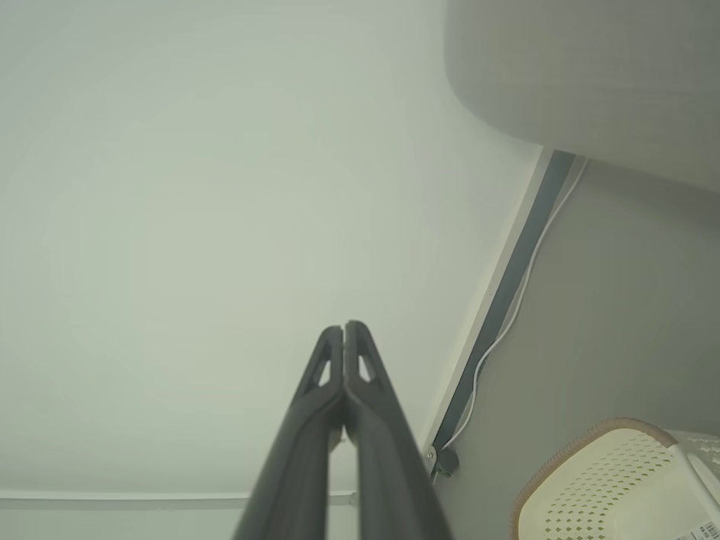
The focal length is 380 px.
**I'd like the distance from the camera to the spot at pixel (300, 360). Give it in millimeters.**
755 mm

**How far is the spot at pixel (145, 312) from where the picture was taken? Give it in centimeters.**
64.4 cm

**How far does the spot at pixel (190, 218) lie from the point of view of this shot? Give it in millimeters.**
603 mm

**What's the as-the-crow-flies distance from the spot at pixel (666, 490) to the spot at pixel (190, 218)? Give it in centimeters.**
74.5 cm

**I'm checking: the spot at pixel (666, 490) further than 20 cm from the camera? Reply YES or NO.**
YES

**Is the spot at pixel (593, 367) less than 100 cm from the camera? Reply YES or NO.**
YES

